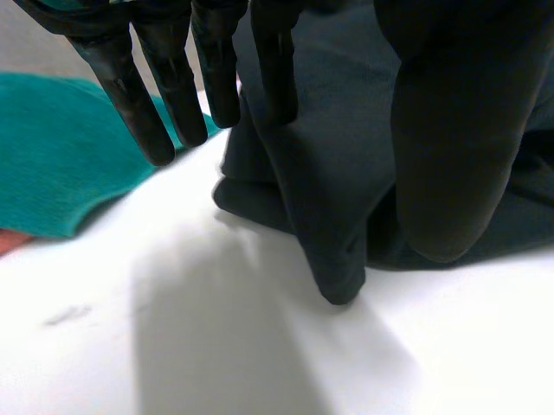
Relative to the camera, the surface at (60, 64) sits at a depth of 0.609 m.
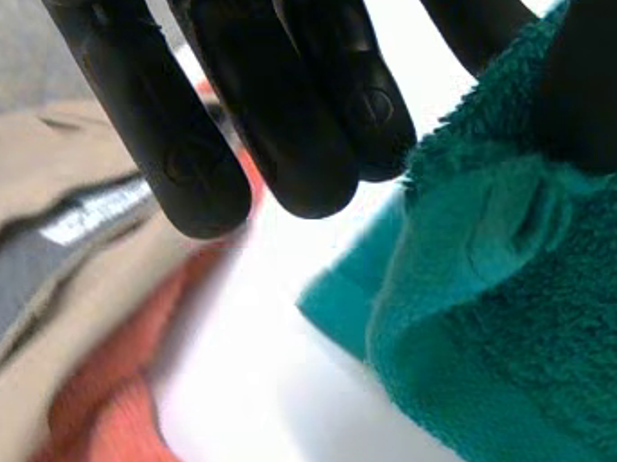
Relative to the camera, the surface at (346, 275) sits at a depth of 0.264 m.
